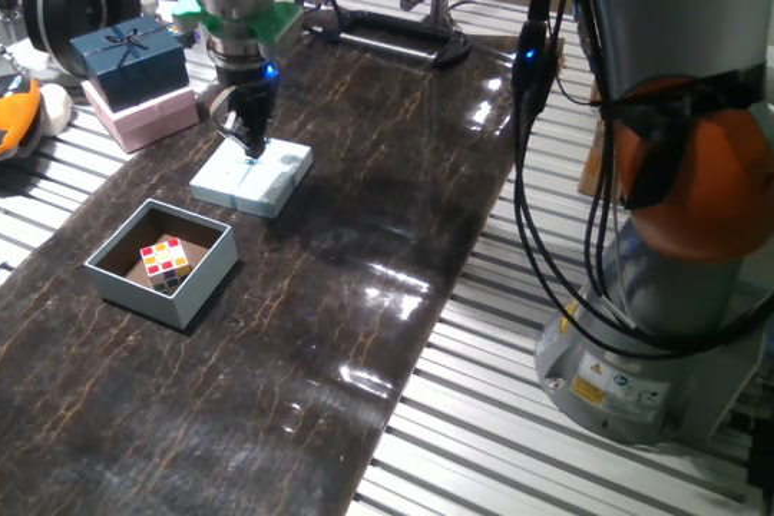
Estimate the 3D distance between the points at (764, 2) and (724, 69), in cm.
5.3
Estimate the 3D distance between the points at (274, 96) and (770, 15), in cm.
62.6
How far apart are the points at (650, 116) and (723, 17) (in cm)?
7.7
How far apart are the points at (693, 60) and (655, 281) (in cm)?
17.9
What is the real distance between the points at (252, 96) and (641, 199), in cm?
54.2
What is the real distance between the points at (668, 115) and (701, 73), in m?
0.034
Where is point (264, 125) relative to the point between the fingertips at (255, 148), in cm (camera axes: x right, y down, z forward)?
1.6, -2.8, -3.2
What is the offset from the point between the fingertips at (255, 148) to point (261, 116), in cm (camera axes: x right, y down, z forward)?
1.4, -3.7, -4.6
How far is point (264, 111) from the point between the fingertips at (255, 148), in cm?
7.4
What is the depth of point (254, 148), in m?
0.958
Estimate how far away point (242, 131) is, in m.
0.893
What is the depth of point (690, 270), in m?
0.512
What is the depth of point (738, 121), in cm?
46.5
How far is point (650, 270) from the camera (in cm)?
53.7
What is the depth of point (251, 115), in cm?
90.3
